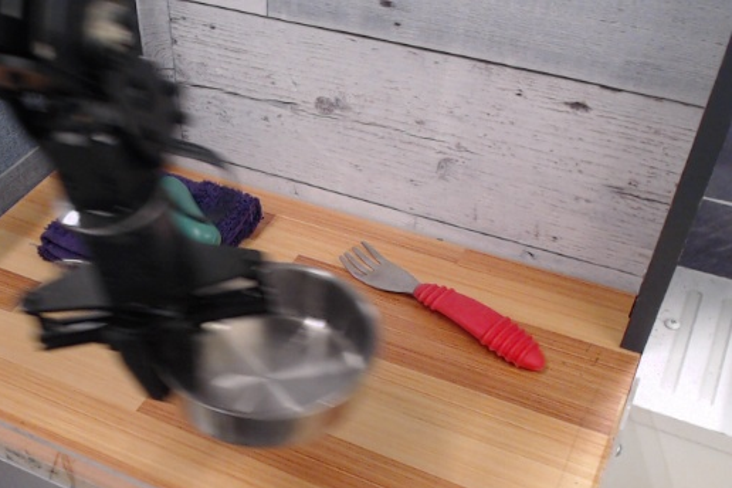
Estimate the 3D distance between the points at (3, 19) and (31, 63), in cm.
1.3
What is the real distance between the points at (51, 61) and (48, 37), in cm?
0.6
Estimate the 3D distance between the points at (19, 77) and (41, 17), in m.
0.021
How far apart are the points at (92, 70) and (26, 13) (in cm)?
3.4
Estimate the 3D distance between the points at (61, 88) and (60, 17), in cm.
2.6
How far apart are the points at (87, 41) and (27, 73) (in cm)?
2.5
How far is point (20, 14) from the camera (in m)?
0.230
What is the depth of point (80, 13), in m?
0.250
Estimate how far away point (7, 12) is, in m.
0.231
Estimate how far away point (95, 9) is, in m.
0.258
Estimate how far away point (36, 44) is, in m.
0.231
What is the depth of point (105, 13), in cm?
26.4
